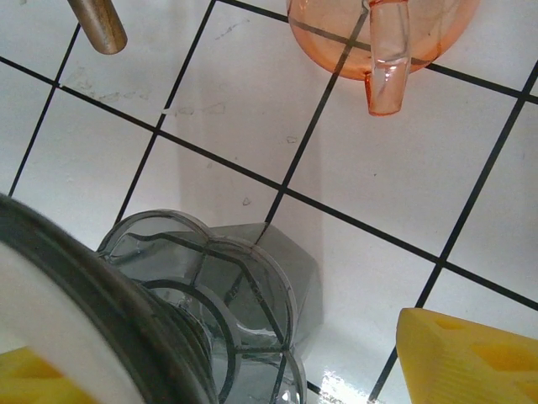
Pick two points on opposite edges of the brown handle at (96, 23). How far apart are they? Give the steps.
Physical size: about 2.1 cm
Edges: (84, 30), (116, 14)
Size in the image = sqrt((116 - 84)^2 + (30 - 14)^2) = 36 px
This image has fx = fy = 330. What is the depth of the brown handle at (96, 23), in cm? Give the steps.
Depth = focal length * physical size / size in the image = 330 * 2.1 / 36 = 19.2 cm
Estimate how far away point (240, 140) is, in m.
0.216
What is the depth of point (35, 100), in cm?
25.9
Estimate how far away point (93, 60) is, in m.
0.248
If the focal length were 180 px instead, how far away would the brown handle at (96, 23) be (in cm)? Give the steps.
Depth = focal length * physical size / size in the image = 180 * 2.1 / 36 = 10.5 cm
